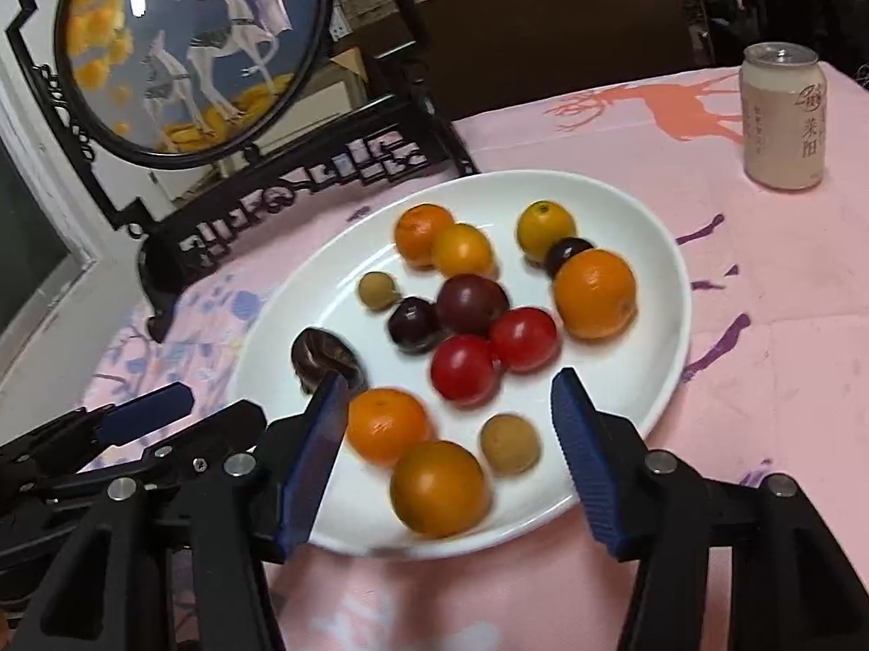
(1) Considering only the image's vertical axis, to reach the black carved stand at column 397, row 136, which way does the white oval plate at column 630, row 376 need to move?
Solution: up
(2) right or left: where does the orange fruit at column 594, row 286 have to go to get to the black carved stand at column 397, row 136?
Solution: left
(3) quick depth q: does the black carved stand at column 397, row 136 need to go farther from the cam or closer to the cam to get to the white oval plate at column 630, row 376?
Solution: closer
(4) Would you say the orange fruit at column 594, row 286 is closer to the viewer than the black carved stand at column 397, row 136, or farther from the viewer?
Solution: closer
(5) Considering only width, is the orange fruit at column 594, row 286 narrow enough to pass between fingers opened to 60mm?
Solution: yep
